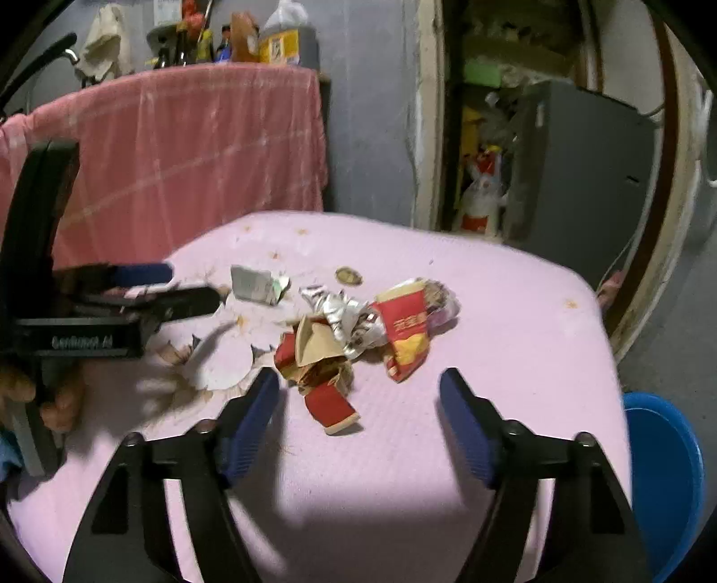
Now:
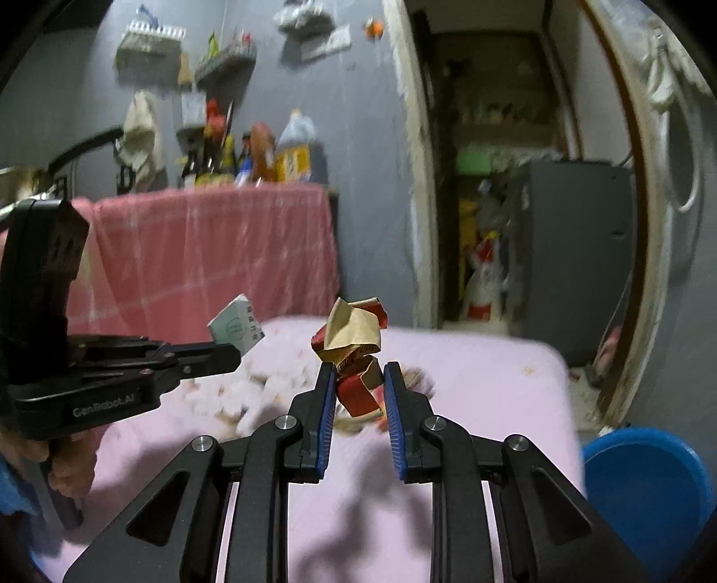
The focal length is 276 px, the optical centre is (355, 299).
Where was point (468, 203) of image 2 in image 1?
[473, 112]
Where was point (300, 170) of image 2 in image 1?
[286, 55]
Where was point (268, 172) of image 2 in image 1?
[249, 57]
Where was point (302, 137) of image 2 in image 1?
[291, 21]
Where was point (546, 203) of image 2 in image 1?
[562, 126]
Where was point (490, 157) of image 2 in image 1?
[501, 72]
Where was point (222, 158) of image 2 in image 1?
[198, 53]
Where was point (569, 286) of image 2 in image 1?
[575, 216]
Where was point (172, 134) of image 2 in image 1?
[141, 37]
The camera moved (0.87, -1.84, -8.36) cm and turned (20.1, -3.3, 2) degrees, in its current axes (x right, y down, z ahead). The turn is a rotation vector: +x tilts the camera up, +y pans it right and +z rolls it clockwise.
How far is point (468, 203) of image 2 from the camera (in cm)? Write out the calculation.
In image 1: (473, 112)
Lens distortion: too large to triangulate
Depth ≈ 142.9 cm
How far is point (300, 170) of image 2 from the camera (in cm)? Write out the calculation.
In image 1: (286, 55)
Lens distortion: too large to triangulate
Depth ≈ 67.0 cm
